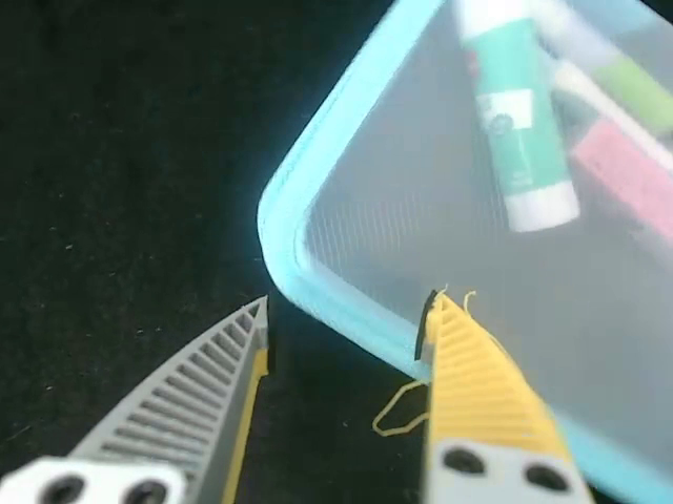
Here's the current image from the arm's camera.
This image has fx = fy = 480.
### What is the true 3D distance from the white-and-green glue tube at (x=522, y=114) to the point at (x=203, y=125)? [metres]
~0.103 m

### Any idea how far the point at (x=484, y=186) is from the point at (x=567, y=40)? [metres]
~0.058 m

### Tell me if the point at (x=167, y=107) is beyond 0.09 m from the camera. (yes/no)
yes

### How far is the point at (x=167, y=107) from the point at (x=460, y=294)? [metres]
~0.116 m

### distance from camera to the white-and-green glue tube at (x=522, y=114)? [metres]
~0.152 m

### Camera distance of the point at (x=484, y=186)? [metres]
~0.160 m

